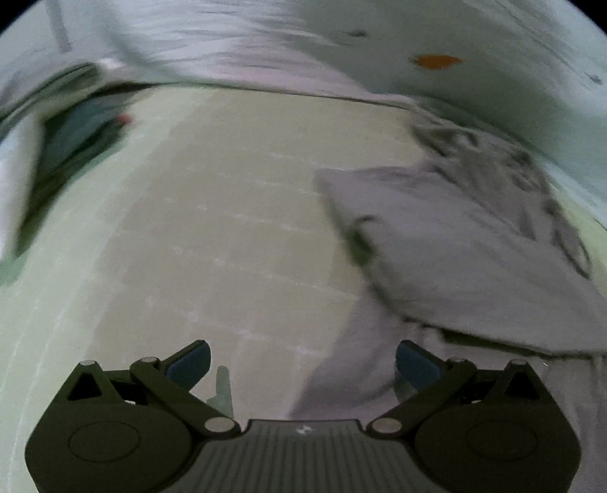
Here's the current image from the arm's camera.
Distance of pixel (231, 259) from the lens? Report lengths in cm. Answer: Looks like 20 cm.
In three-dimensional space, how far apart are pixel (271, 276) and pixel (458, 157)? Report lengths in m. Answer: I get 0.23 m.
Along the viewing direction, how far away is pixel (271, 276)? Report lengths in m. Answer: Roughly 0.20 m.
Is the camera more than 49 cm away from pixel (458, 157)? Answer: No
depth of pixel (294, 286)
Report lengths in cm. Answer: Roughly 20 cm.
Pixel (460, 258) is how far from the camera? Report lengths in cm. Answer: I'd say 20 cm.
